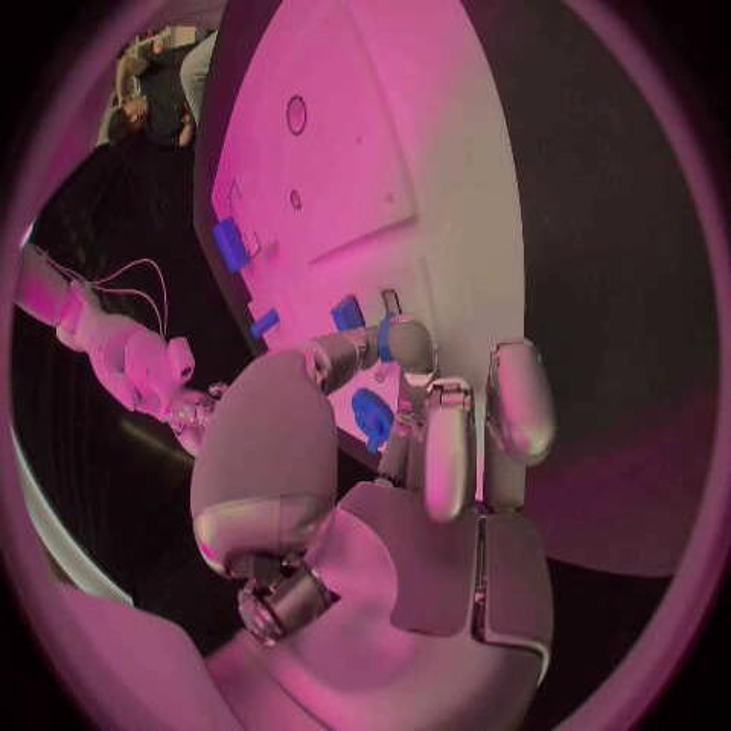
<question>The point located at <370, 414> further away than the spot at pixel <338, 178>?</question>
<answer>Yep</answer>
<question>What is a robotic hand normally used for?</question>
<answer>It is normally used for gripping and handling objects.</answer>
<question>Of the spot at pixel <267, 148> and the spot at pixel <363, 421>, is the latter farther from the camera?</question>
<answer>Yep</answer>
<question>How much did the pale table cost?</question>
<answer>The photo can't tell us what the table cost.</answer>
<question>Which sits further from the lens, the spot at pixel <302, 329> or the spot at pixel <433, 328>?</question>
<answer>The spot at pixel <302, 329> is the more distant one.</answer>
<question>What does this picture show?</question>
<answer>A robotic hand reaches over a pale table holding several small blue objects, with another robot arm to the left and a pink tint over much of the scene.</answer>
